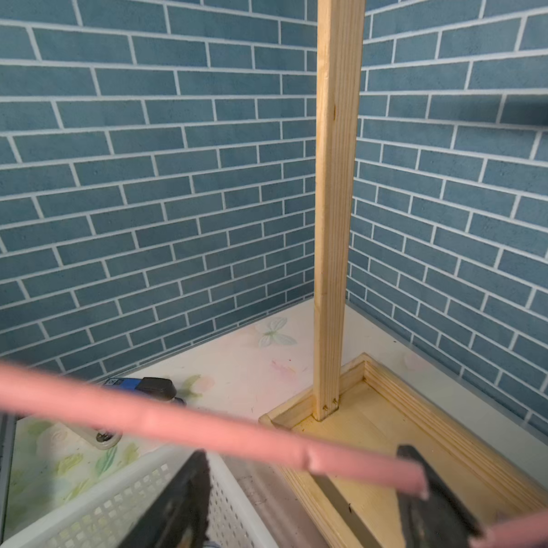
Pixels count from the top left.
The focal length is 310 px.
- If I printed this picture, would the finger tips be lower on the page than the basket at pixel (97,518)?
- No.
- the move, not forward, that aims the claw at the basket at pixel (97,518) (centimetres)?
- Roughly 21.8 centimeters to the left and 27.6 centimeters down.
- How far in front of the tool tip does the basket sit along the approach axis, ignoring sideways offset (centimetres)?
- 13.0 centimeters more.
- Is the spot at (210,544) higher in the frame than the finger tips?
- No.
